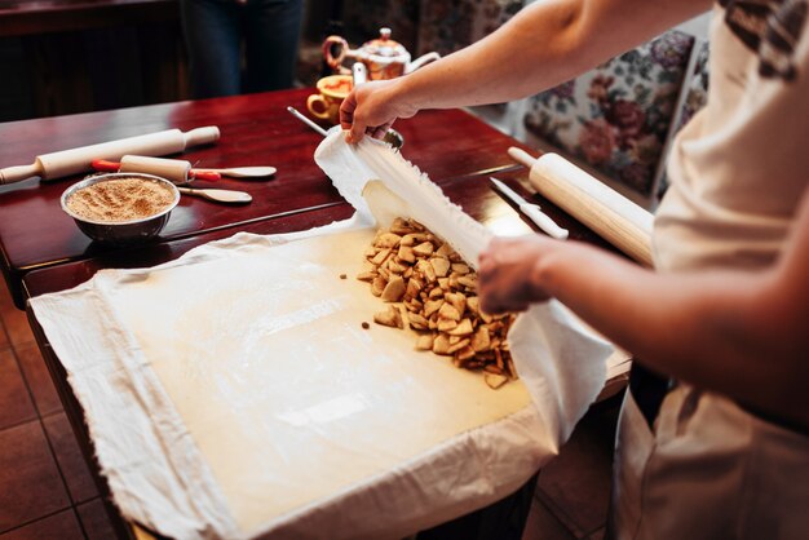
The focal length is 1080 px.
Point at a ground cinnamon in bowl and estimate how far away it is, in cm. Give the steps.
Pixel: (120, 207)
Edge pixels: (62, 208), (176, 204)
Size in the image = √((176 - 62)² + (208 - 204)²) = 114 px
Actual size ≈ 18.3 cm
Depth = focal length · actual size / size in the image = 1080 · 18.3 / 114 = 173.4 cm
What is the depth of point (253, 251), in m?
1.739
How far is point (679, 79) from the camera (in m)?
2.612
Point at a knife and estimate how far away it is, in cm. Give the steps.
Pixel: (531, 211)
Edge pixels: (489, 177), (565, 238)
Size in the image = √((565 - 489)² + (238 - 177)²) = 97 px
Actual size ≈ 17.0 cm
Depth = focal length · actual size / size in the image = 1080 · 17.0 / 97 = 189.3 cm
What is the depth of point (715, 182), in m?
1.296
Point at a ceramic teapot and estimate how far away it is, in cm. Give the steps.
Pixel: (375, 56)
Edge pixels: (323, 52), (440, 57)
Size in the image = √((440 - 323)² + (57 - 52)²) = 117 px
Actual size ≈ 24.1 cm
Depth = focal length · actual size / size in the image = 1080 · 24.1 / 117 = 222.5 cm
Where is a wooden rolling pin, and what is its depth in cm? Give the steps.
Pixel: (591, 203)
Edge pixels: (511, 147), (650, 246)
Size in the image = √((650 - 511)² + (246 - 147)²) = 171 px
Actual size ≈ 29.8 cm
Depth = focal length · actual size / size in the image = 1080 · 29.8 / 171 = 188.2 cm
